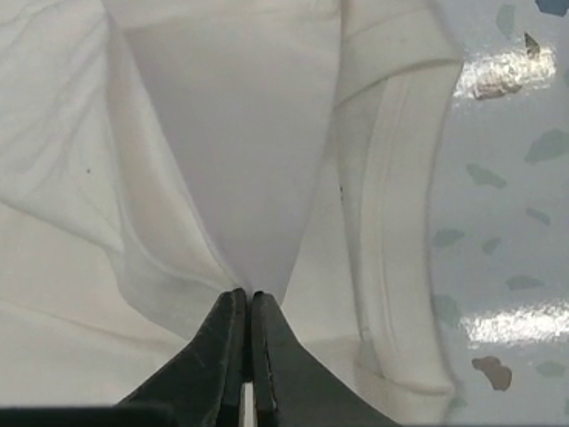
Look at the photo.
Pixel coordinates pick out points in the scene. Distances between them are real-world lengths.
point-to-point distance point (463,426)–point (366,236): 10 inches
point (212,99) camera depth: 11 inches
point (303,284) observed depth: 12 inches
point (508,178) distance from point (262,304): 7 inches
